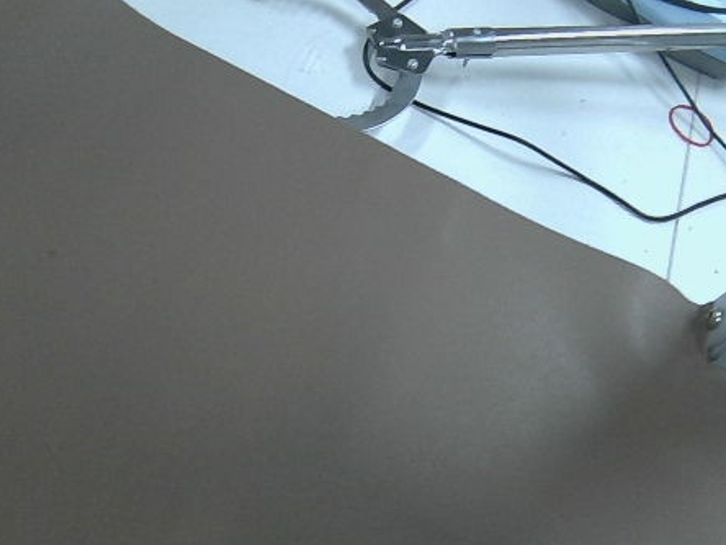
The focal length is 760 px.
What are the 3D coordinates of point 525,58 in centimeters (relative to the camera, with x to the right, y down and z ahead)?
(12.1, -16.0, 57.0)

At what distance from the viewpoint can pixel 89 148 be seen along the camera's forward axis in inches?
11.34

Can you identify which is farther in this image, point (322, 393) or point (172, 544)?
point (322, 393)

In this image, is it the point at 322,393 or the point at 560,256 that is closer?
the point at 322,393

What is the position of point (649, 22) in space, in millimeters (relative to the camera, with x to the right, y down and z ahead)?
(231, -201, 608)

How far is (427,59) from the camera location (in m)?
0.50

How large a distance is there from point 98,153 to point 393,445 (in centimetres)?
15.1

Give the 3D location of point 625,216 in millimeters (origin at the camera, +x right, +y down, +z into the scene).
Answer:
(181, -39, 517)

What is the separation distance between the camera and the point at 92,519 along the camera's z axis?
0.22 meters

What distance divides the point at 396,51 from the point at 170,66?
0.21 m

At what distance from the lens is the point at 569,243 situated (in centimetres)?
33.2

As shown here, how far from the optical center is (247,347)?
263 millimetres

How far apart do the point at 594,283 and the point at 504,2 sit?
0.35 meters

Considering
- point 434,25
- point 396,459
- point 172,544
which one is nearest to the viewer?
point 172,544

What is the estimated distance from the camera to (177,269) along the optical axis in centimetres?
27.2

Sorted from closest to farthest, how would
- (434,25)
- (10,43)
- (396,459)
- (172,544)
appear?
(172,544) → (396,459) → (10,43) → (434,25)

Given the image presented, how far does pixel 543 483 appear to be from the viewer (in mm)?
267

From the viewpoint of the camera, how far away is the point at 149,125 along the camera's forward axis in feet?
0.99

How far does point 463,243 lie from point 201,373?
0.12 meters

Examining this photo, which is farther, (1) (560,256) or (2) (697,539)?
(1) (560,256)

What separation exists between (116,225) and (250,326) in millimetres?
59

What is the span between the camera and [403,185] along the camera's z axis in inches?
12.73

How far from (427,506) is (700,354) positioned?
0.15 meters
